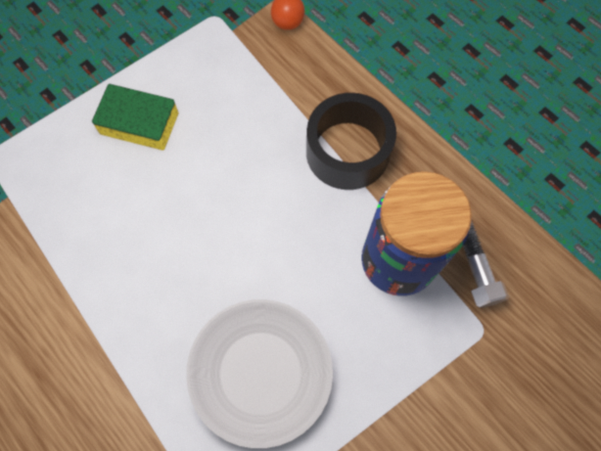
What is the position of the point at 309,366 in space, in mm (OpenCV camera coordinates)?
(10, 146, 596)

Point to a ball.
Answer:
[287,11]

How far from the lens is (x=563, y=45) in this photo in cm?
182.8

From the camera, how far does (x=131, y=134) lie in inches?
26.50

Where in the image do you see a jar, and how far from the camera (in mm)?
[415,233], 502 mm

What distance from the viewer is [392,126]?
0.65 m

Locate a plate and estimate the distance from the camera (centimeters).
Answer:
[259, 374], 59.8 centimeters

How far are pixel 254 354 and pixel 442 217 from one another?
24.3cm

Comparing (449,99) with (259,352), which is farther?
(449,99)

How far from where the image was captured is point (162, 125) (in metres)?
0.67

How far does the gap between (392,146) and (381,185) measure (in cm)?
5.5

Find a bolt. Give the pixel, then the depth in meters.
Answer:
(483,273), 0.618 meters

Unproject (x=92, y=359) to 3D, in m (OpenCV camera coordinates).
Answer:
(-0.223, 0.144, 0.606)

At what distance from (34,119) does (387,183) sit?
4.627 feet

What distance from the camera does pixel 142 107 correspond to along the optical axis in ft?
2.22

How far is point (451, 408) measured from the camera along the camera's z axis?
1.946 ft

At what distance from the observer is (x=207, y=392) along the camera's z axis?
22.89 inches

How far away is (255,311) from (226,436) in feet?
0.42

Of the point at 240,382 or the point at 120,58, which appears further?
the point at 120,58

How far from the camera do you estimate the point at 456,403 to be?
0.59m
